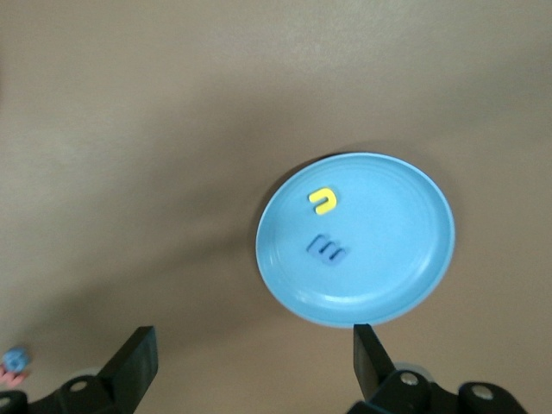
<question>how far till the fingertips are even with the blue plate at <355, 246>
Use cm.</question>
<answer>19.3 cm.</answer>
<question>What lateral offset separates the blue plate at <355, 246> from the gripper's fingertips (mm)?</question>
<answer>96 mm right.</answer>
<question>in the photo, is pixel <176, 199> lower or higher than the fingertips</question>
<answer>Higher.</answer>
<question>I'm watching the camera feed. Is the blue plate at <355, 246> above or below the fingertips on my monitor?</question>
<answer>Above.</answer>
